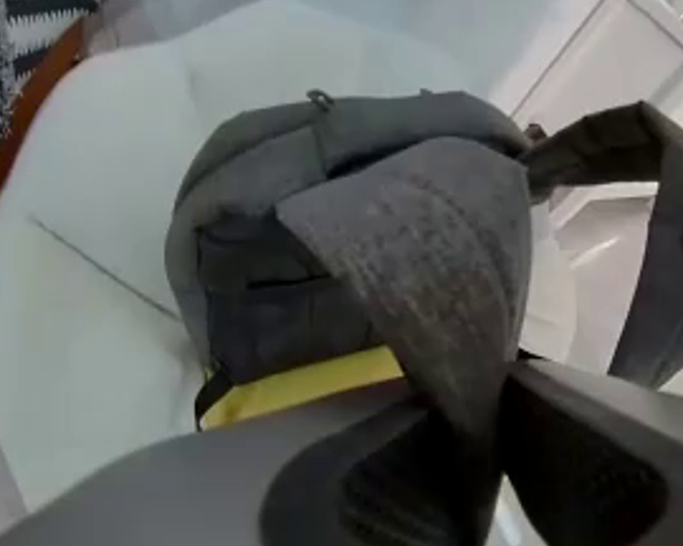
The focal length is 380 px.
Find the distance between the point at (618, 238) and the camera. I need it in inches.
50.1 inches
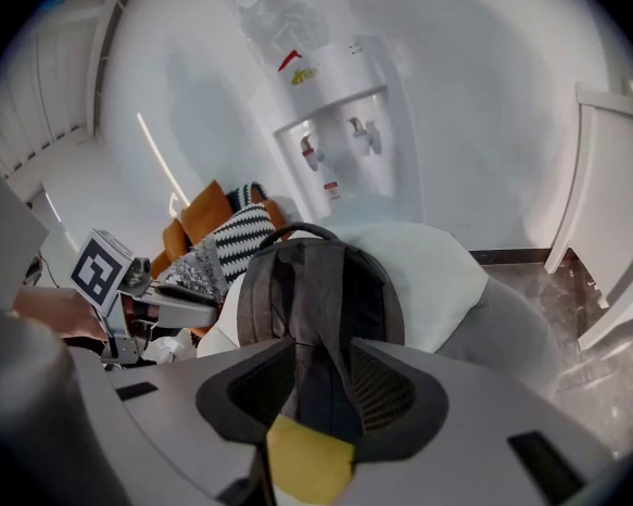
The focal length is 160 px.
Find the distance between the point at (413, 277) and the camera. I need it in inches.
9.3 inches
